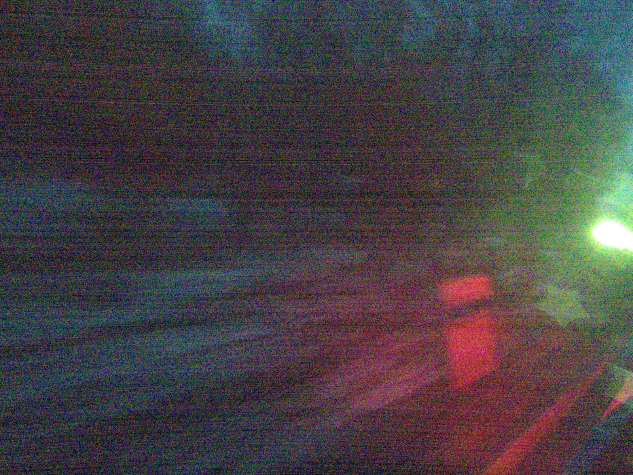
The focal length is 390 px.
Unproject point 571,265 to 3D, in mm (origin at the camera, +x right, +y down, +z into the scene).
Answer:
(6312, 659, 10242)

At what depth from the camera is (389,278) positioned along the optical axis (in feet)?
16.9

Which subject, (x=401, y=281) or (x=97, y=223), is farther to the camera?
(x=401, y=281)

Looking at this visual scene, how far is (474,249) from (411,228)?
3.92 feet

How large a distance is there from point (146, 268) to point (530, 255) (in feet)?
26.9

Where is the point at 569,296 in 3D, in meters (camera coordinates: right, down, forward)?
(5.03, 1.12, 8.22)

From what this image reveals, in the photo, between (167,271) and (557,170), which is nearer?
(167,271)

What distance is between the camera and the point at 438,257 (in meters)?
6.37

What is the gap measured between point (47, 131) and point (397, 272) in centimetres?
451

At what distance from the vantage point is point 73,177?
14.3ft

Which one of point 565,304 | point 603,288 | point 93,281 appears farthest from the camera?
point 603,288

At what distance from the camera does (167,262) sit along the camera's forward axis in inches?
145

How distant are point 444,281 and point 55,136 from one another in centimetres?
518

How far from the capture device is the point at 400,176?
306 inches

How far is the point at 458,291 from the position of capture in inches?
233

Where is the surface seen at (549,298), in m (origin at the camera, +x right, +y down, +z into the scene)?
(4.29, 1.09, 7.58)

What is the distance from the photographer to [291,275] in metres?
4.11

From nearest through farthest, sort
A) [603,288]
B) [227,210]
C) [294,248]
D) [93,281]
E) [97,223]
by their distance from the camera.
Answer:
[93,281] < [97,223] < [294,248] < [227,210] < [603,288]

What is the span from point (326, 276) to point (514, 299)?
398cm

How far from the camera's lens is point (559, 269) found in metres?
9.15

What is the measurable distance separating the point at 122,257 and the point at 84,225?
2.95ft

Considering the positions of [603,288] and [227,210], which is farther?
[603,288]

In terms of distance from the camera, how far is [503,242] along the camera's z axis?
8534 millimetres
